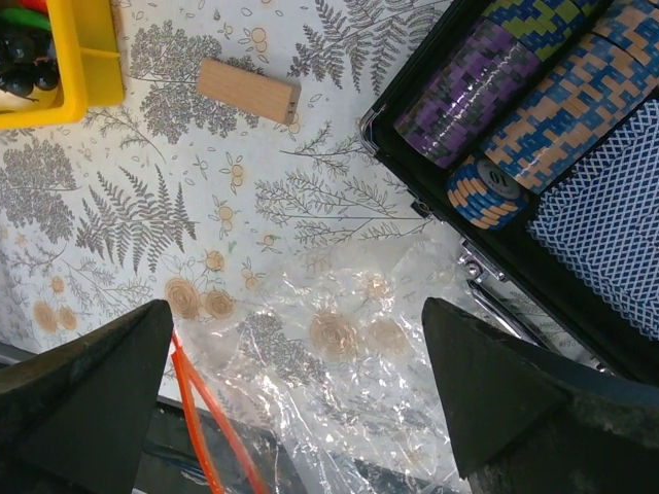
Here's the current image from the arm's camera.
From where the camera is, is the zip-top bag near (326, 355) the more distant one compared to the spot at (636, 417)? Yep
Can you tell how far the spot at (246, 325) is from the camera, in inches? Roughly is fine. It's about 15 inches away.
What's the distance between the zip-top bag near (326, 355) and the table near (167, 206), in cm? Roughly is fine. 18 centimetres
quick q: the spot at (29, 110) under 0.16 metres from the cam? Nope
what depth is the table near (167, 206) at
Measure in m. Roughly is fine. It's about 0.37 metres away.
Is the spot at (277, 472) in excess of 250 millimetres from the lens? Yep
